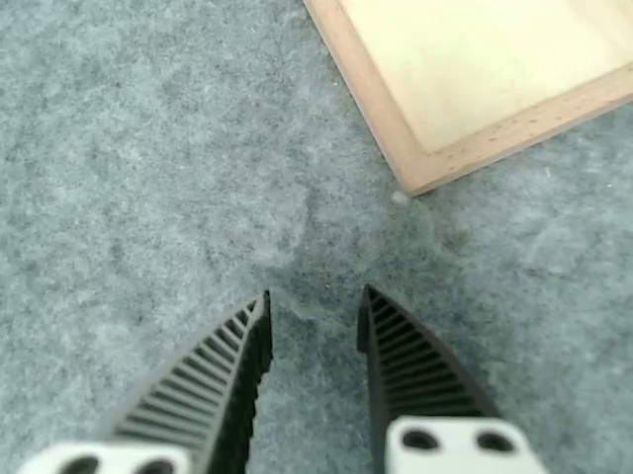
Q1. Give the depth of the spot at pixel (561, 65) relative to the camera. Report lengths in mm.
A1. Roughly 135mm

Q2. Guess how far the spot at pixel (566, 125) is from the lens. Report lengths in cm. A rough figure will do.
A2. Roughly 13cm

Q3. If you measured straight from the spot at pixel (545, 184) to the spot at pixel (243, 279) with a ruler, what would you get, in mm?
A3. Roughly 94mm

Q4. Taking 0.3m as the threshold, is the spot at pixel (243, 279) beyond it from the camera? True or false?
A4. False

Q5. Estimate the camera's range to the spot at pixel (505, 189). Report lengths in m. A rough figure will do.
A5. Roughly 0.13m

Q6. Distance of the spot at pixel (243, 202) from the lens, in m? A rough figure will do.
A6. Roughly 0.14m

